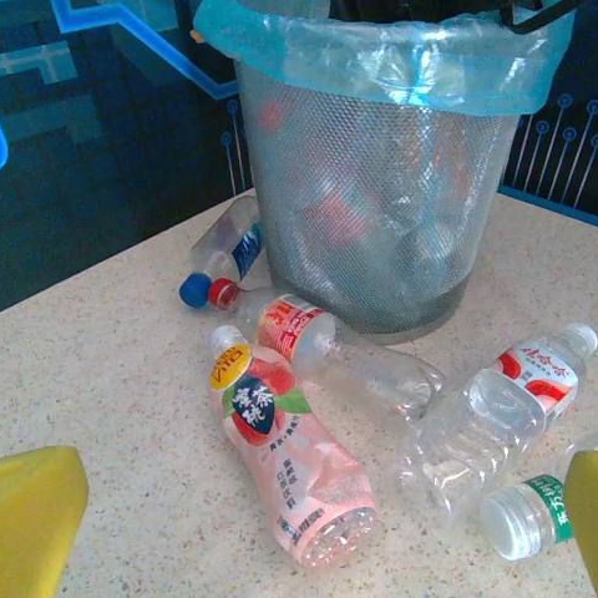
What's the approach distance from the fingertips to the pink bottle at (292, 462)?
around 16.1 centimetres
The pink bottle at (292, 462) — left of the gripper or not?
yes
